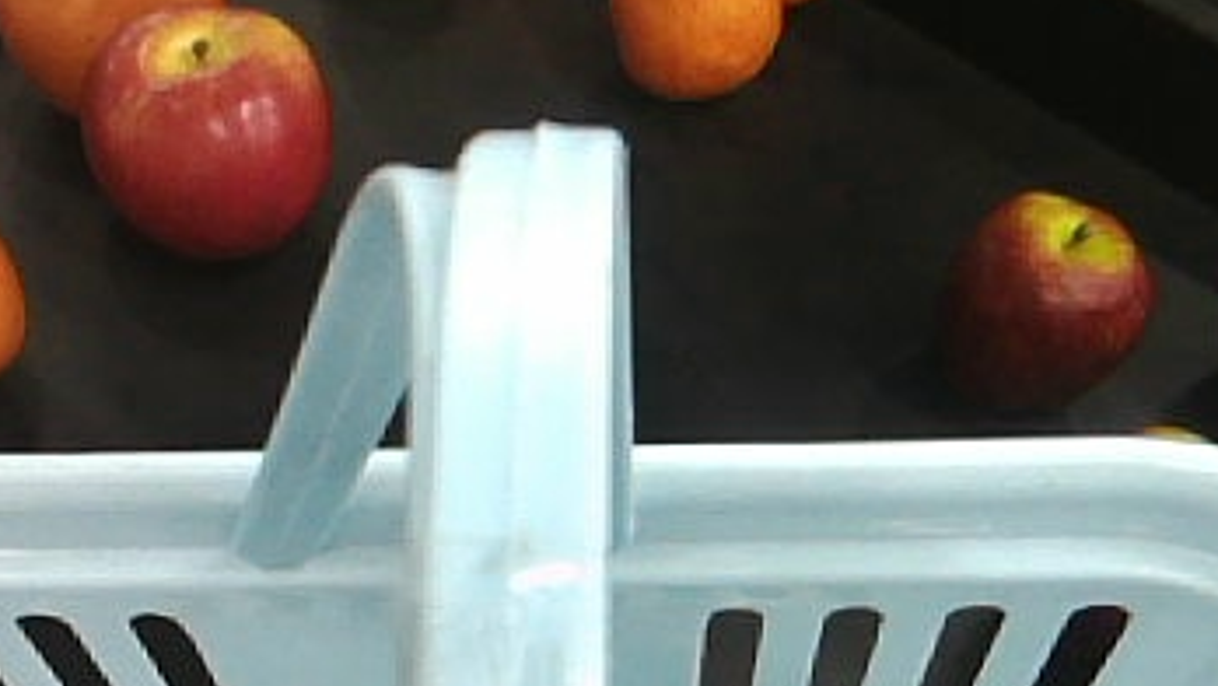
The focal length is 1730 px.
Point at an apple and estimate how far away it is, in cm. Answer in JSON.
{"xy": [204, 113], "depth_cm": 63.6}
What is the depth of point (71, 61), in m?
0.688
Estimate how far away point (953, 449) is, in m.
0.229
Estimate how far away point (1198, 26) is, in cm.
72.6
